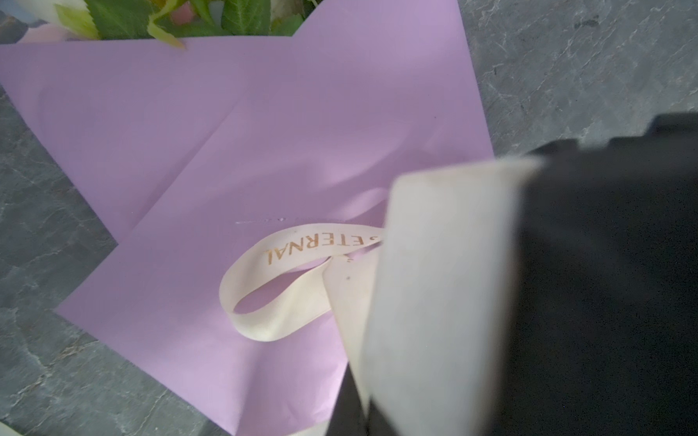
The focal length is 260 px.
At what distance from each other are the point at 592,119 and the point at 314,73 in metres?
0.25

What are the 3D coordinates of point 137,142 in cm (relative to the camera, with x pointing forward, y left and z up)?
(14.8, 11.4, 3.8)

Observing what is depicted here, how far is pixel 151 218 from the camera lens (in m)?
0.15

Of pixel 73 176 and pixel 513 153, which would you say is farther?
pixel 513 153

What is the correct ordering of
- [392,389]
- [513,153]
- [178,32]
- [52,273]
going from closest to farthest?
[392,389], [178,32], [52,273], [513,153]

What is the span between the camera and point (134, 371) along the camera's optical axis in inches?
7.15

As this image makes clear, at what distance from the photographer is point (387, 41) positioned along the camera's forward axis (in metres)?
0.15

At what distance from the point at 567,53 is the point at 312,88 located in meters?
0.23

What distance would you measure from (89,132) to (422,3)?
0.663 feet

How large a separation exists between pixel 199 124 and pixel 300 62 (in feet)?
0.21

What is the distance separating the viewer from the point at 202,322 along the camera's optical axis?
15.7cm

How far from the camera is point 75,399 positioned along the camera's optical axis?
178 mm

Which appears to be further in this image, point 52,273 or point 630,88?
point 630,88

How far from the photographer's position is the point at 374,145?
160 mm

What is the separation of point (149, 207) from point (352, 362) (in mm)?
138

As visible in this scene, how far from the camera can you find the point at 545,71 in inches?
8.62

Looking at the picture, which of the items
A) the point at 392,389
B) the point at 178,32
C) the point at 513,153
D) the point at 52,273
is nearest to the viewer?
the point at 392,389

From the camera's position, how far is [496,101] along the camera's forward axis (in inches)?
8.40

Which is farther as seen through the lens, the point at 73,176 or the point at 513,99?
the point at 513,99

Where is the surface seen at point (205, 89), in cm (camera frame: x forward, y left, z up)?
(14.4, 7.6, 6.4)

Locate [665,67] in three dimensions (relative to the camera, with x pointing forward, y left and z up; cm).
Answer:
(23.4, -30.0, 13.4)

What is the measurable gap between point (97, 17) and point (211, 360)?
0.599ft

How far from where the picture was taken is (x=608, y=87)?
0.743 ft
